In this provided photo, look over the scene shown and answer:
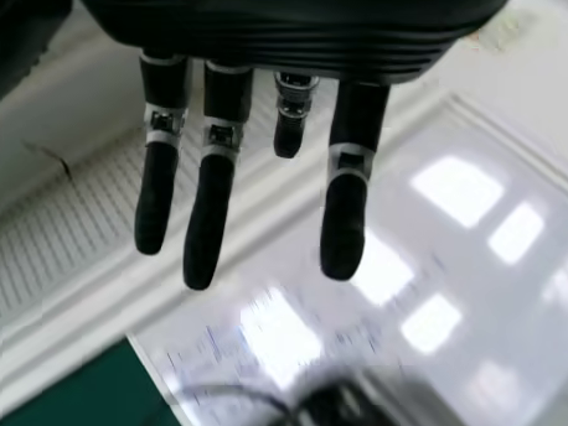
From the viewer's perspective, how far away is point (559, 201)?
0.44m

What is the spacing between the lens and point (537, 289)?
400 millimetres

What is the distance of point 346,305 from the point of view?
1.351 feet

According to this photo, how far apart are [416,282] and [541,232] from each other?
149 millimetres

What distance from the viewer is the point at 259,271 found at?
1.422ft

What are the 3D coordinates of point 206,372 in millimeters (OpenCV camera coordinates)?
(-67, 143, 388)

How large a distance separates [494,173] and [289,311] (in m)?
0.27

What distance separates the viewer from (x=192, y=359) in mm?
394

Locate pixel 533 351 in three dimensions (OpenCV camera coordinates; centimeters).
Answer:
(22.9, 13.2, 37.2)

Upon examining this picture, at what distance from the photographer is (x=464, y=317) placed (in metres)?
0.40

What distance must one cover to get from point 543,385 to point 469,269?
0.439ft

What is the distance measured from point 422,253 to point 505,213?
0.10 m

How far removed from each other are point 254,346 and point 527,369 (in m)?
0.25

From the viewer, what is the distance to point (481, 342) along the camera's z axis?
382 mm

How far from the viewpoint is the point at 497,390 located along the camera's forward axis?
0.36 metres

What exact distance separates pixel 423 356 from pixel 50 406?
1.135 feet

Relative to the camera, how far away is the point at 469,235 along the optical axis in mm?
436

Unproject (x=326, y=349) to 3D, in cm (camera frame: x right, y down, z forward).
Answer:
(3.8, 12.2, 39.2)
